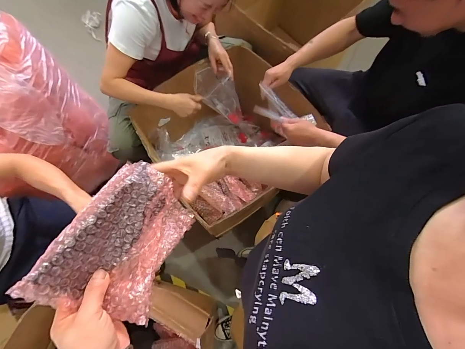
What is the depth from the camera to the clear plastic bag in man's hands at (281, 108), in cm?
79.9
